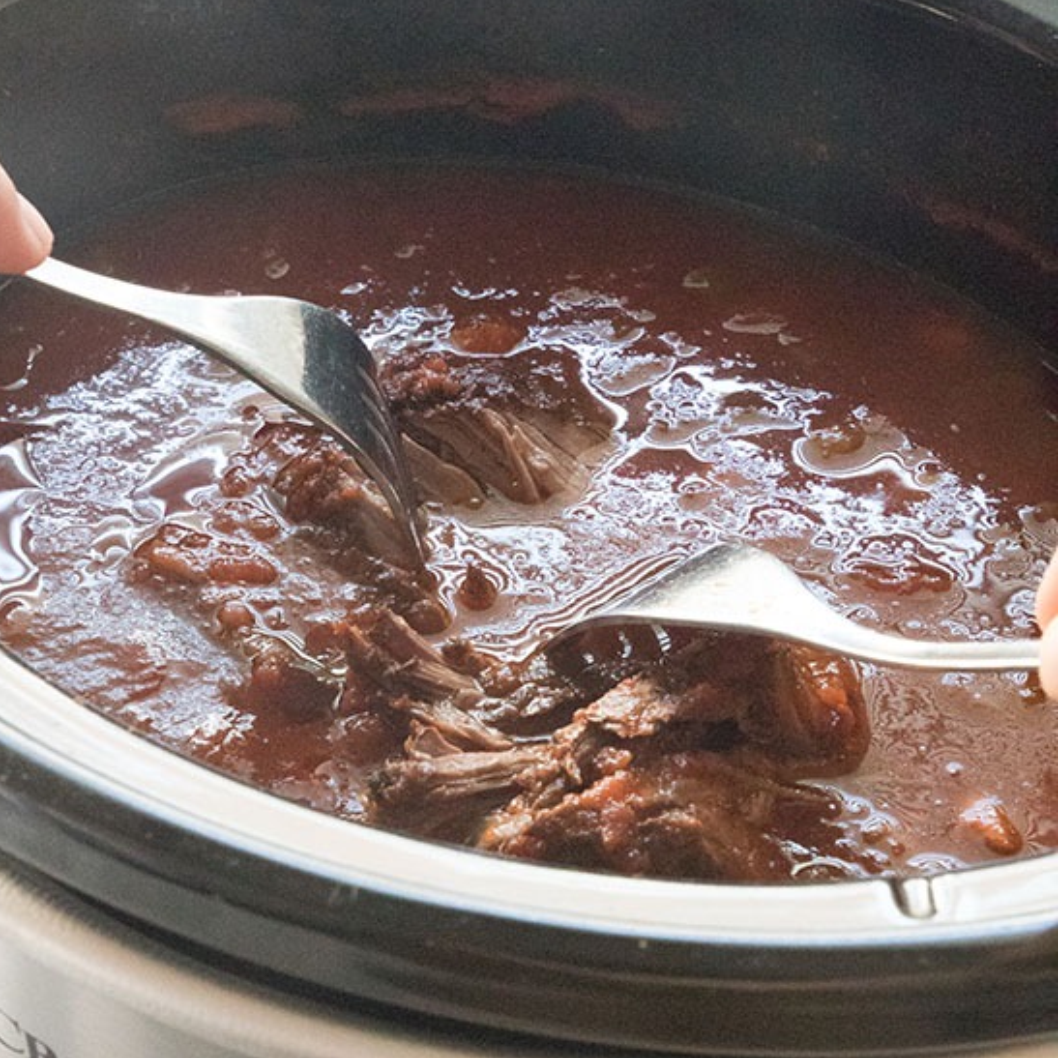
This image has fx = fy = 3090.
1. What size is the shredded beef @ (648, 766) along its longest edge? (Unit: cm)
10.9
